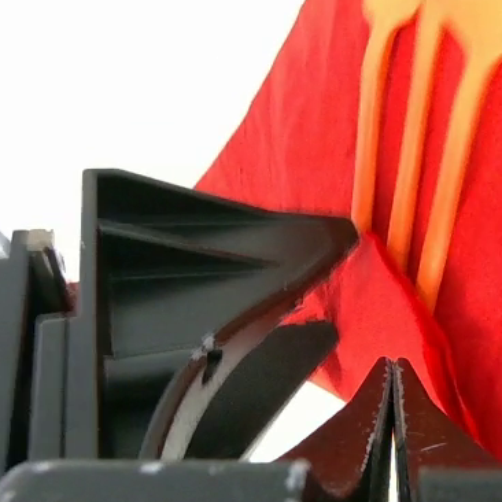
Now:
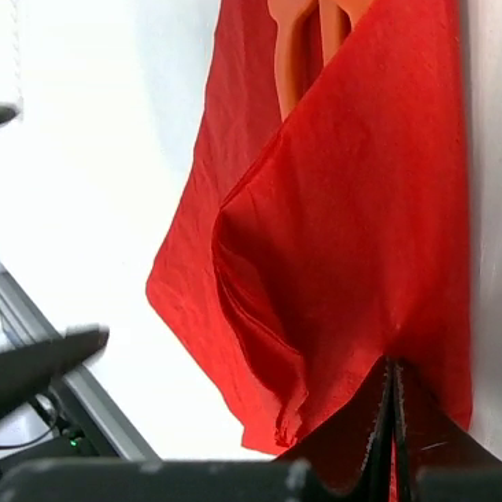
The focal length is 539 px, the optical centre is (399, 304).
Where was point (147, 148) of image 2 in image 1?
[185, 125]
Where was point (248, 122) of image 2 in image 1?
[298, 113]
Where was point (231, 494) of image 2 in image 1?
on the gripper
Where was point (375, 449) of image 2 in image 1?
on the gripper
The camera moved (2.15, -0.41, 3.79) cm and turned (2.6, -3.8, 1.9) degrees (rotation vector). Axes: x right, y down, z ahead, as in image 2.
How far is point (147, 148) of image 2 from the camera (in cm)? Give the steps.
Same point in image 1: (185, 125)
Lens distortion: small
Without the rotation = (185, 125) rotated by (-2.6, 3.8, -1.9) degrees = (223, 162)
Shift in x = 223 - 147 = 76 px
Pixels from centre = 223 - 399 = -176 px
Depth = (focal length · move right - pixels from centre · move ahead) / shift = (539 · 2.15 - (-176) · 3.79) / 76 = (1158.85 - (-667.04)) / 76 = 1825.89 / 76 = 24.0 cm
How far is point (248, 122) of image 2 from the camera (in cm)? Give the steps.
Same point in image 1: (298, 113)
Lens distortion: small
Without the rotation = (298, 113) rotated by (-2.6, 3.8, -1.9) degrees = (330, 145)
Shift in x = 330 - 248 = 82 px
Pixels from centre = 330 - 399 = -69 px
Depth = (focal length · move right - pixels from centre · move ahead) / shift = (539 · 2.15 - (-69) · 3.79) / 82 = (1158.85 - (-261.51)) / 82 = 1420.36 / 82 = 17.3 cm
